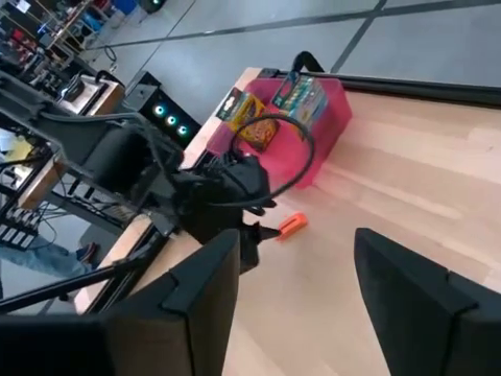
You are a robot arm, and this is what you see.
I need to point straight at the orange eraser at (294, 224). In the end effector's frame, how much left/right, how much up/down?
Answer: right 2.9 cm, down 18.1 cm
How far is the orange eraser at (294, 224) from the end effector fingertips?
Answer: 41.2 cm
